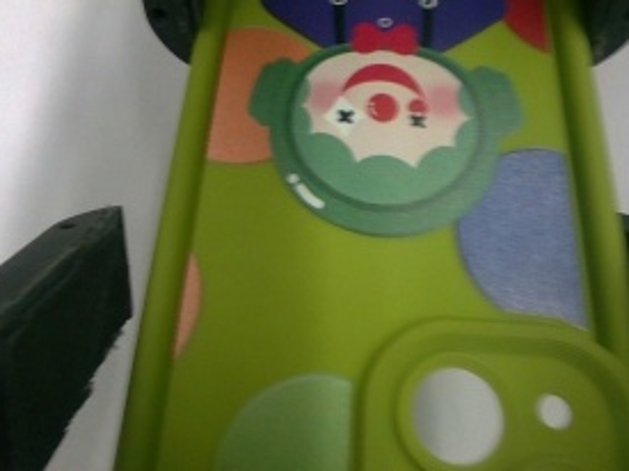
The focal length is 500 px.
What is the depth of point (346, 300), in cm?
7.8
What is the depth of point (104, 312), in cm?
8.0
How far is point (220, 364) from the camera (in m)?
0.076
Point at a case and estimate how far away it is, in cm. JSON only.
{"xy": [373, 266], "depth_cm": 7.5}
